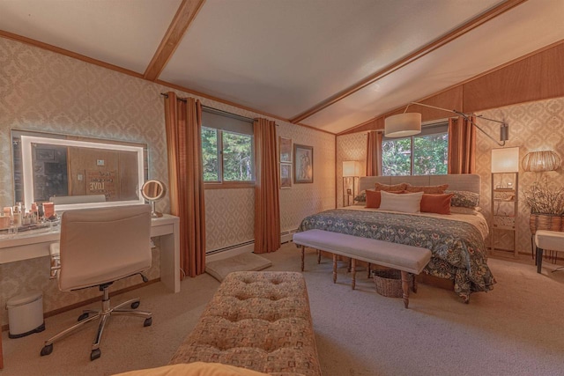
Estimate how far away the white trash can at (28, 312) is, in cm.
175.8
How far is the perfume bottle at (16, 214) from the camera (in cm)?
178.3
